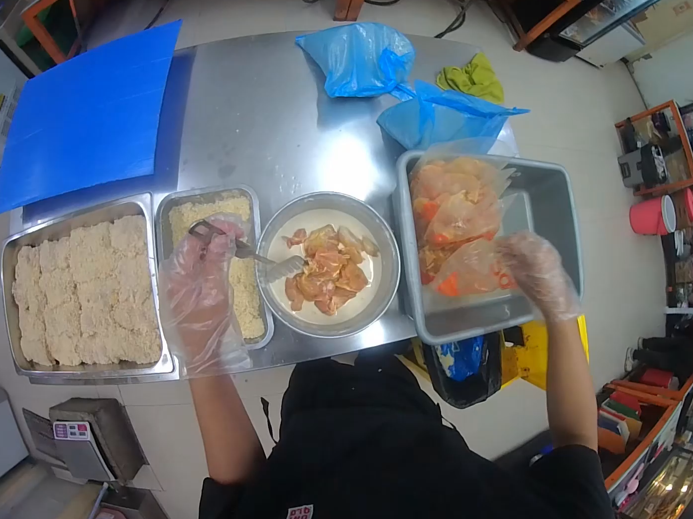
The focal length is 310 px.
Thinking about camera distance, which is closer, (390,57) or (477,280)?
(477,280)

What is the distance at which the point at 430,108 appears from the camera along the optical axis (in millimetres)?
482

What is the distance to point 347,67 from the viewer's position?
0.56 metres

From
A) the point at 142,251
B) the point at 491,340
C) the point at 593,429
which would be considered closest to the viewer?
the point at 593,429

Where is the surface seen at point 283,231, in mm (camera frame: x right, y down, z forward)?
(-116, -50, 554)

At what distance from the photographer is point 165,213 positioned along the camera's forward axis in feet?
1.75

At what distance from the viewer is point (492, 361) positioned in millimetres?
1059

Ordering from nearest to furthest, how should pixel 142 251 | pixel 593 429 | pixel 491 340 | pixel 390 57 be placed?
pixel 593 429
pixel 142 251
pixel 390 57
pixel 491 340

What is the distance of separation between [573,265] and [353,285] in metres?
0.54

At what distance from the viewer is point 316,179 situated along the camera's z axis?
624 mm

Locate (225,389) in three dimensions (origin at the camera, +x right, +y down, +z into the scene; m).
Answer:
(-0.138, 0.144, 0.302)

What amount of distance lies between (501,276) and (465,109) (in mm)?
301

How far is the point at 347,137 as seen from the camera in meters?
0.65

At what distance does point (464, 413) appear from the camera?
1.77 m

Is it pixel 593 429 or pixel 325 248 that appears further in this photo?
pixel 325 248

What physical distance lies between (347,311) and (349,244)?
4.87 inches

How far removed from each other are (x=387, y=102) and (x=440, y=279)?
45.0 centimetres

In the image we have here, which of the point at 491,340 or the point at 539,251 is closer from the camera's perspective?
the point at 539,251

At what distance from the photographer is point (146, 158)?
1.628 ft

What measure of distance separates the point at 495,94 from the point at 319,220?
0.65 metres

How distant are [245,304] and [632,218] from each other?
358.6 cm

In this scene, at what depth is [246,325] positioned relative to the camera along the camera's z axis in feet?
1.84

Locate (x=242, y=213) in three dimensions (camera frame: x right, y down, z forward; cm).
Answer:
(-20.7, -9.0, 58.1)
